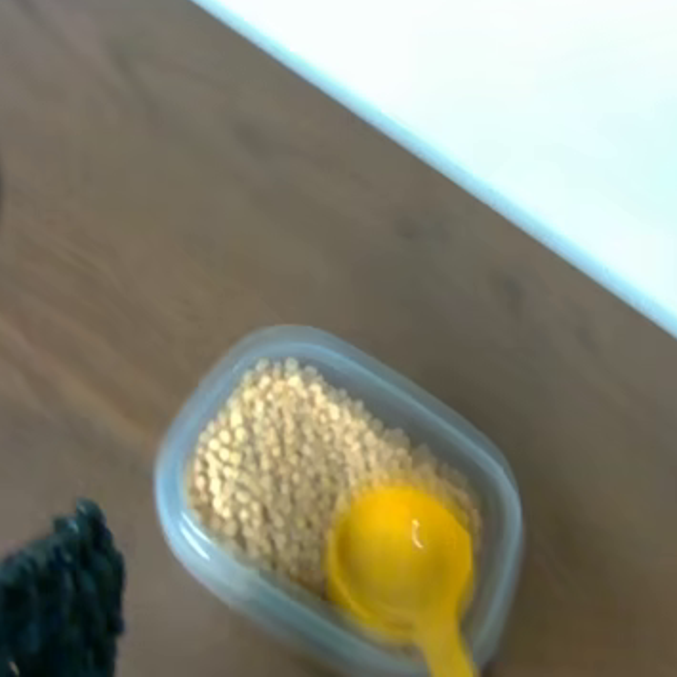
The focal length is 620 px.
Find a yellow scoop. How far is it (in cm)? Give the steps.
Position in the image: (397, 565)
Opposite edges: (329, 583), (470, 580)
Size in the image = √((470 - 329)² + (583 - 580)²) = 141 px
Actual size ≈ 6.3 cm
Distance = focal length · actual size / size in the image = 620 · 6.3 / 141 = 27.7 cm
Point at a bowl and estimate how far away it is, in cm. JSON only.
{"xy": [287, 611], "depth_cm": 23.4}
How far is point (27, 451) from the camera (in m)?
0.286
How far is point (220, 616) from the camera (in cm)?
28.7
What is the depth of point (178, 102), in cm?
43.9
